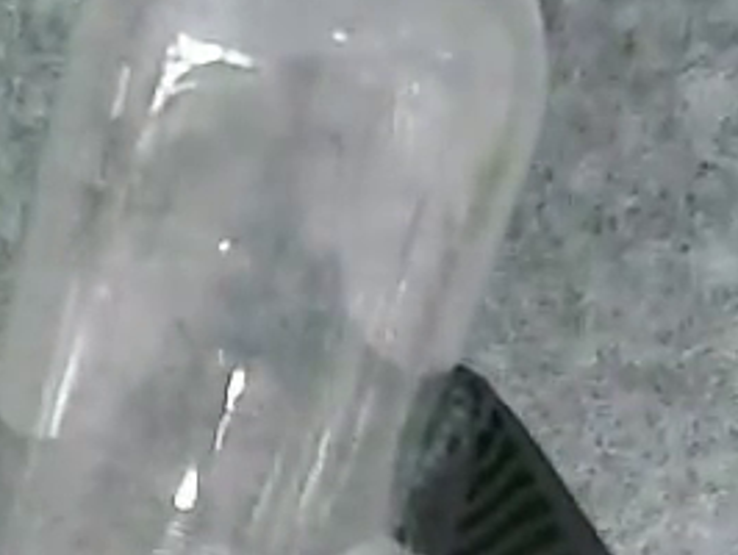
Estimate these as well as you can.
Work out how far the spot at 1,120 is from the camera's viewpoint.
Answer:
16.3 centimeters.
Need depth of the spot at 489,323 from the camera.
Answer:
18.4 centimeters.
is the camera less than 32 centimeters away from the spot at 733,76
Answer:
Yes.
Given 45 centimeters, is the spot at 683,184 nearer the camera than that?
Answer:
Yes.
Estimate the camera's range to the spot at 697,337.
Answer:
19.1 centimeters.
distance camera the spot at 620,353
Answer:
18.9 centimeters.
